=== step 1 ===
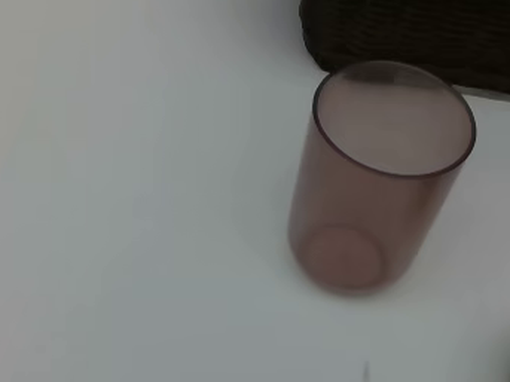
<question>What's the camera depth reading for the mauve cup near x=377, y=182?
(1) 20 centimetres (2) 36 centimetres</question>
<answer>2</answer>
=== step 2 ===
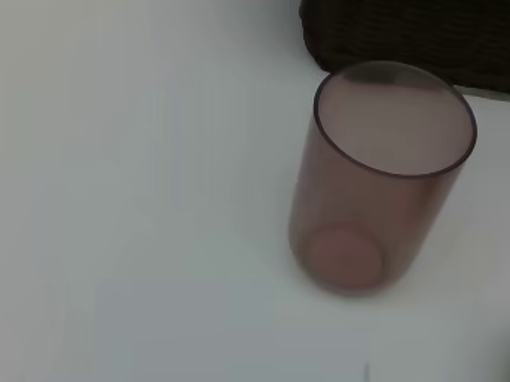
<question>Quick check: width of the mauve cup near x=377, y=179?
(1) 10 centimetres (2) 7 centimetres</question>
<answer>2</answer>
